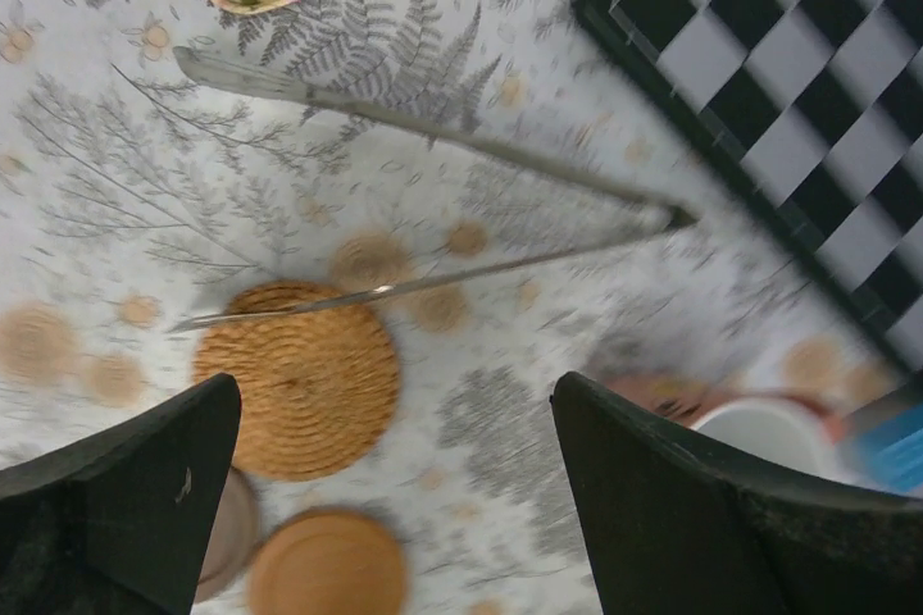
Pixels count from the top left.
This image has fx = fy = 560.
**Question:** Distance the end effector must still advance to draw level with the chessboard at (791, 82)?
**Answer:** The chessboard at (791, 82) lies ahead of the gripper tips, along the gripper axis, by 20.1 centimeters.

**Question:** need to line the fingers up with the chessboard at (791, 82), which way, left or right?
**Answer:** The side of the gripper that the chessboard at (791, 82) is on is the right.

**Question:** Estimate how far the woven coaster at (312, 365) sits to the left or right of the gripper tips.
**Answer:** Centering the tool tip on the woven coaster at (312, 365) calls for a sideways translation of 4.5 centimeters to the left.

**Question:** how far ahead of the gripper tips is the woven coaster at (312, 365) along its axis
**Answer:** The along-axis distance from the fingertips to the woven coaster at (312, 365) works out to 8.4 centimeters.

